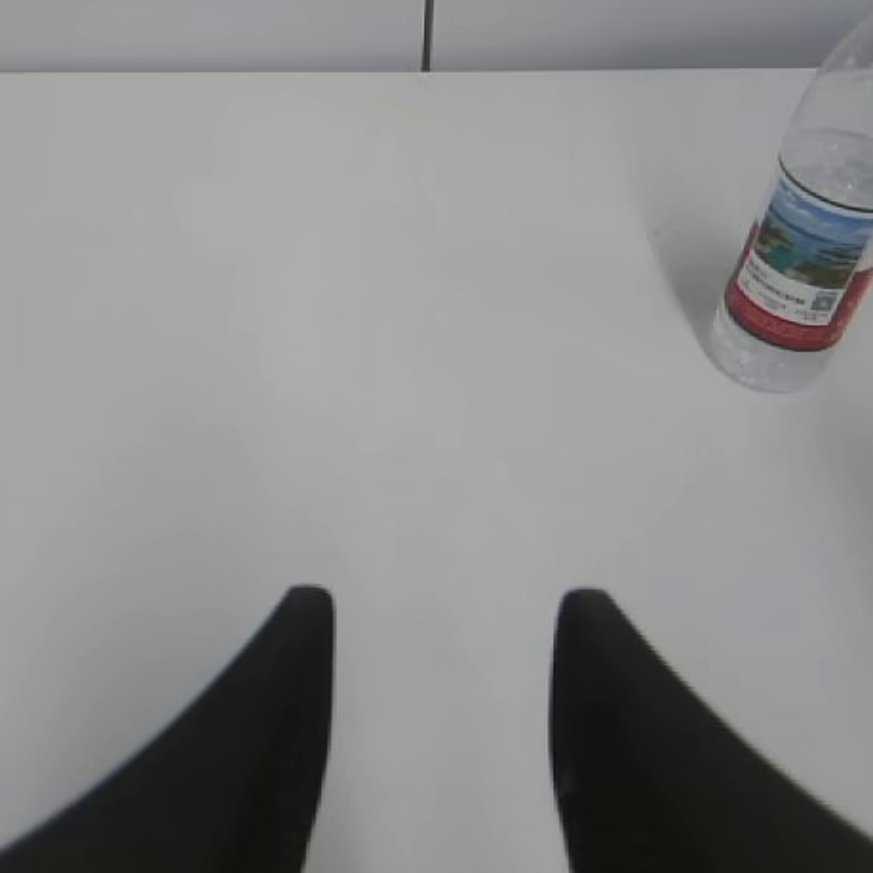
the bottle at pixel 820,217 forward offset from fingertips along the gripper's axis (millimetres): 316
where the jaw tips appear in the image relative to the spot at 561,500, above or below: below
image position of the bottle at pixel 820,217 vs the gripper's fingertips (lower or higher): higher
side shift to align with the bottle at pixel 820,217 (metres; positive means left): -0.17
